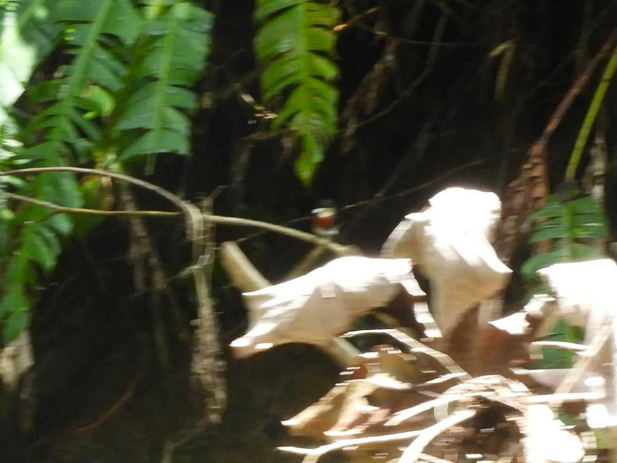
- Point [449, 210] or the small bird at [325, 219]: which one is nearer the camera?
- point [449, 210]
- Using depth, how far is the small bird at [325, 219] from the green fern frond at [565, 229]? Report lengths in feet.
- 2.1 feet
- From the camera, how far is the green fern frond at [565, 229]? Report lengths in feet.
- 8.7 feet
- what is distance of point [108, 13] to the camera
Report lengths in feet.
- 9.0 feet
